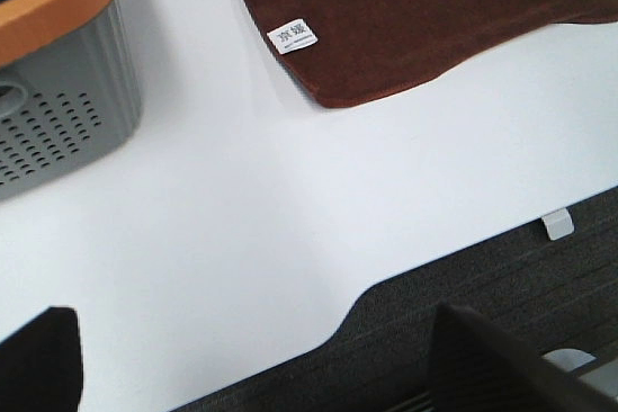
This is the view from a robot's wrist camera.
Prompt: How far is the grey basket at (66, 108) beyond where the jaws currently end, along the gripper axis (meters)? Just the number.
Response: 0.216

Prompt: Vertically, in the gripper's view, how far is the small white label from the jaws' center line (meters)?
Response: up by 0.035

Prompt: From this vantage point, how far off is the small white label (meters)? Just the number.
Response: 0.445

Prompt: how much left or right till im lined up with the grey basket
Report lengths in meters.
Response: left by 0.105

